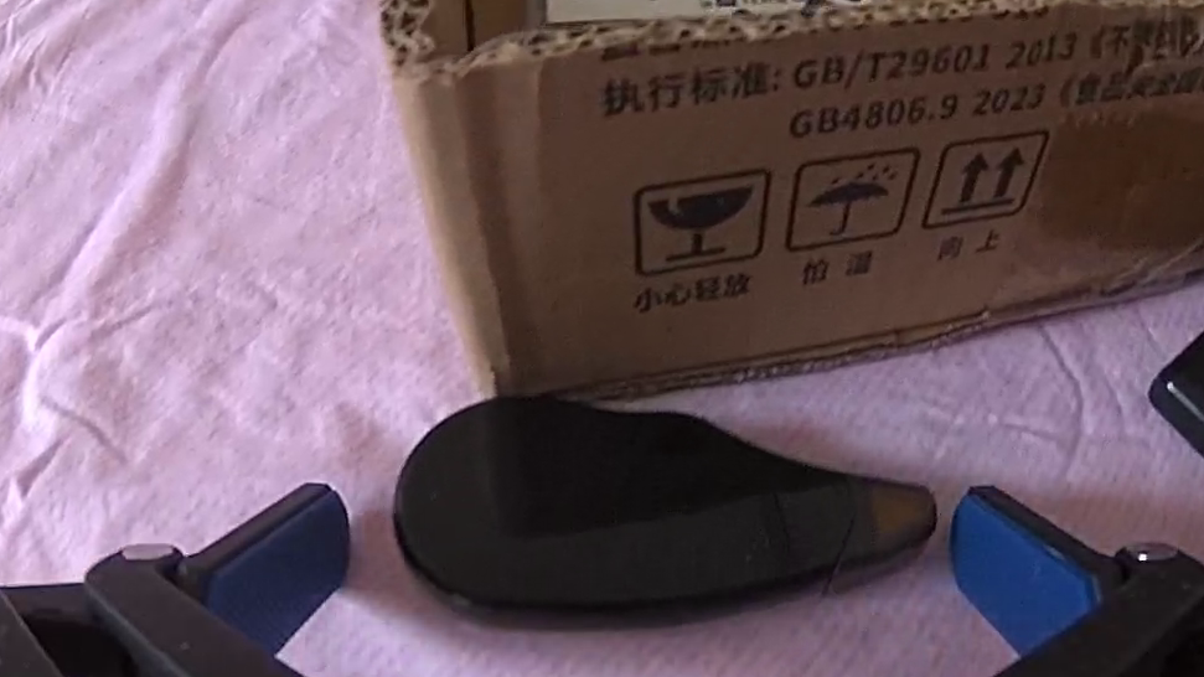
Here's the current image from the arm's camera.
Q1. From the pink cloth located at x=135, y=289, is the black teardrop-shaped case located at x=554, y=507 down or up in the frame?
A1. Down.

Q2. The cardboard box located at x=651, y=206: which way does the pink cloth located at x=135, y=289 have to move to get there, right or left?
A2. Right.

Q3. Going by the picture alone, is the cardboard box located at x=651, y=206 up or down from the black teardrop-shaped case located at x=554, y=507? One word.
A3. Up.

